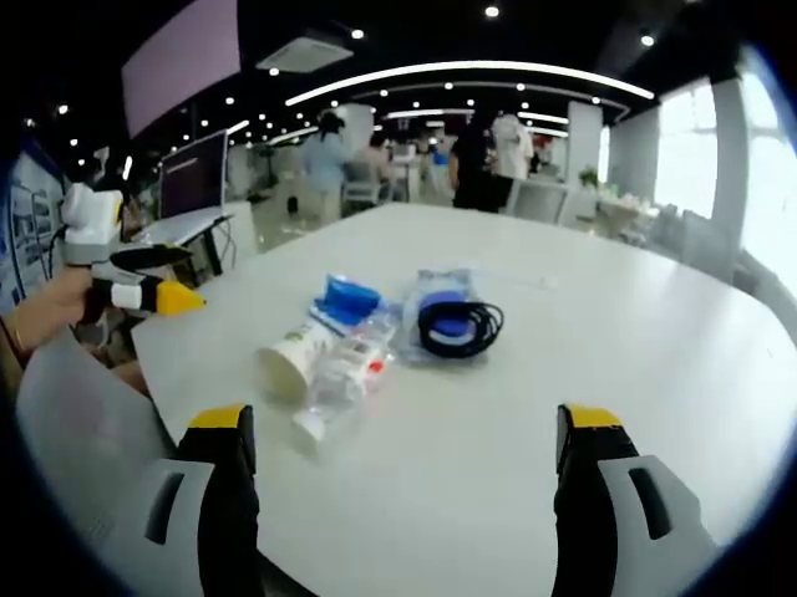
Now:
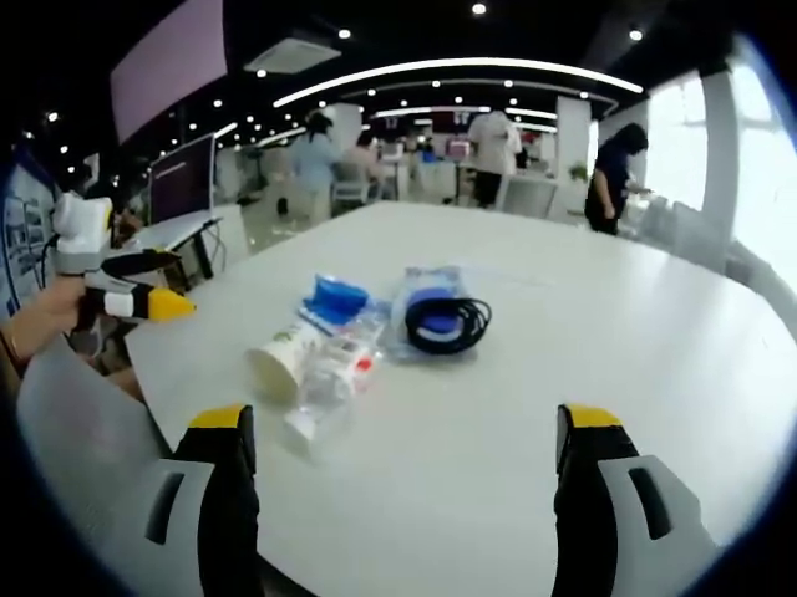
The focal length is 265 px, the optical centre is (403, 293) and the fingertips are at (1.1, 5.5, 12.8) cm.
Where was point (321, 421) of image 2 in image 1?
[331, 422]
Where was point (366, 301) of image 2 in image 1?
[378, 302]
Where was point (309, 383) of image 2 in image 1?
[320, 384]
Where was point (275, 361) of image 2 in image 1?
[286, 360]
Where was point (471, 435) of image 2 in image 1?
[480, 439]
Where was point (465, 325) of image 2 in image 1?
[477, 329]
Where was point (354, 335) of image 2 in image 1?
[365, 336]
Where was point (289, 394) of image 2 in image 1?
[299, 395]
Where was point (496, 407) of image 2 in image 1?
[505, 410]
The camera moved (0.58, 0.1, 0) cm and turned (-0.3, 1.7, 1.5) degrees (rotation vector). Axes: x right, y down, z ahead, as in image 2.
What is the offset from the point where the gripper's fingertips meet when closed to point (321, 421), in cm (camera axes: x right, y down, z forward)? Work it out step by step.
In image 1: (331, 422)
Lens distortion: too large to triangulate
Depth by eye ~ 23.8 cm
Right of the camera ~ -8.4 cm
Down from the camera ~ 13.2 cm
From the fingertips = (right, down, depth) - fingertips = (-8.4, 13.2, 23.8) - (1.1, 5.5, 12.8) = (-9.5, 7.7, 11.0) cm
Would the fingertips close on that exact spot? no
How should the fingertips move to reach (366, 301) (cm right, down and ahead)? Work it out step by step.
In image 1: (378, 302)
Lens distortion: small
Corrected for the turn = (378, 302) rotated by (0.3, -1.7, -1.5) degrees = (370, 301)
Disparity in x = 370 - 366 = 4 px, too small to triangulate
Depth by eye ~ 36.6 cm
Right of the camera = (x - centre x) * depth / focal length = (366 - 403) * 36.6 / 265 = -5.1 cm
Down from the camera = (y - centre y) * depth / focal length = (301 - 293) * 36.6 / 265 = 1.1 cm
From the fingertips = (right, down, depth) - fingertips = (-5.1, 1.1, 36.6) - (1.1, 5.5, 12.8) = (-6.2, -4.4, 23.8) cm
Would the fingertips close on that exact spot? no
